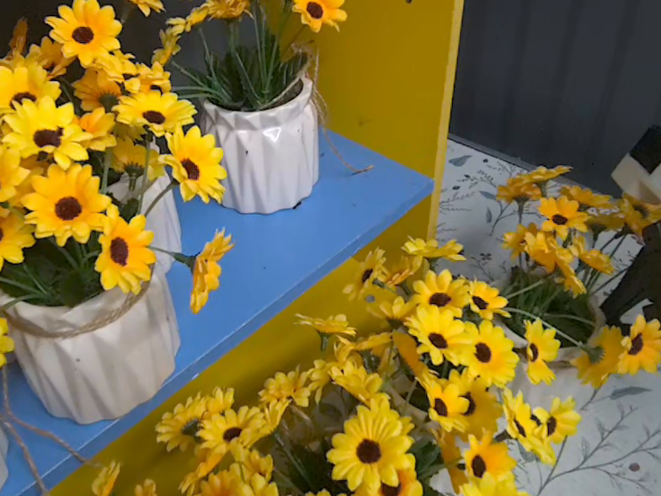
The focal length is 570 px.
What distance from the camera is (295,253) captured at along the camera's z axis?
40.0cm

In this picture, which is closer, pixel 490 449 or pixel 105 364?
pixel 105 364

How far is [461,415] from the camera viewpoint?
342mm

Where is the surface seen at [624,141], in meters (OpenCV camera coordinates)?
(0.337, -0.120, 0.715)

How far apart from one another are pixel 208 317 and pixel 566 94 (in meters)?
0.56

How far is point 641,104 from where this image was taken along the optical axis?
0.68 meters

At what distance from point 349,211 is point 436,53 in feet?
0.40

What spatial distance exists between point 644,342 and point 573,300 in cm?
5.6

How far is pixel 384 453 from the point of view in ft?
0.91

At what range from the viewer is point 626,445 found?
46.3 centimetres

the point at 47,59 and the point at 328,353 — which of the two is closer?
the point at 47,59

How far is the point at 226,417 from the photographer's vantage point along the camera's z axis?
31.5 cm

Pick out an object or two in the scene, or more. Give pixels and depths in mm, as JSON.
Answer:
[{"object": "end pot", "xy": [551, 291], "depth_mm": 427}]

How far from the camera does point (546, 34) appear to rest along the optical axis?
708 mm

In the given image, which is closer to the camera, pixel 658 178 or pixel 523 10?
pixel 658 178

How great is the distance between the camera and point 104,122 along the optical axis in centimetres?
25.8

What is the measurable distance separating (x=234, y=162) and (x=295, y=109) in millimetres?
57
